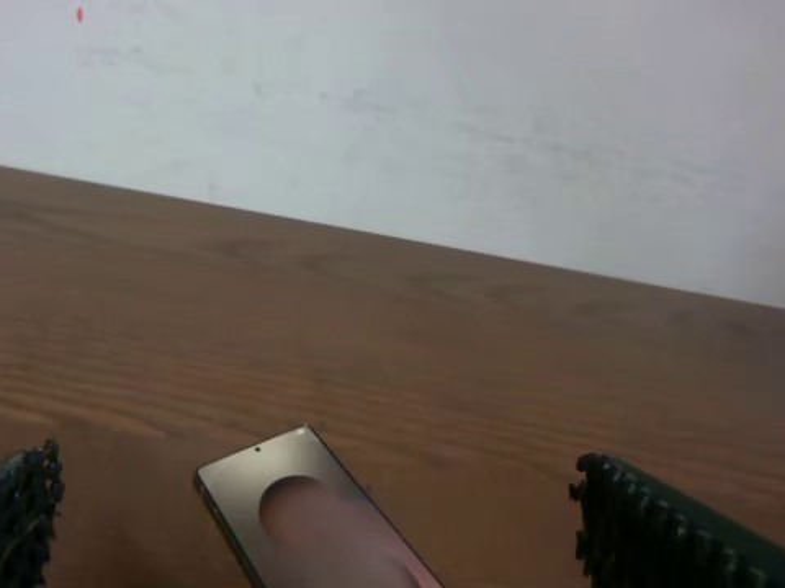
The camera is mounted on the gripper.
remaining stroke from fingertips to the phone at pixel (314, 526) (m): 0.12
